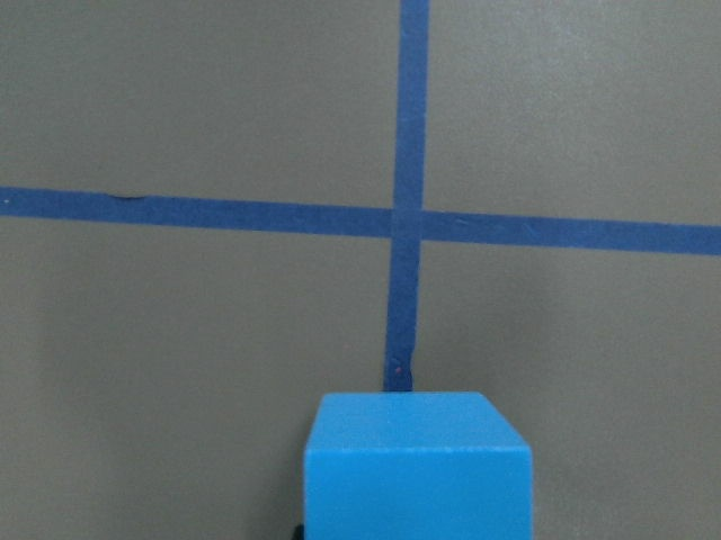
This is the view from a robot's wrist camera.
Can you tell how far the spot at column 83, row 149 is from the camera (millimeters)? 175 millimeters
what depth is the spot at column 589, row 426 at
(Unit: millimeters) 171 millimeters
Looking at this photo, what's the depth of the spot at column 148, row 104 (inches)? 6.9 inches
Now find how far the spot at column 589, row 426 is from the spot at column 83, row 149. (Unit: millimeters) 193 millimeters
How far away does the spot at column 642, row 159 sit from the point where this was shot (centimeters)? 17.3 centimeters
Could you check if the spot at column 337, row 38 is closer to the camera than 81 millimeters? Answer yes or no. no
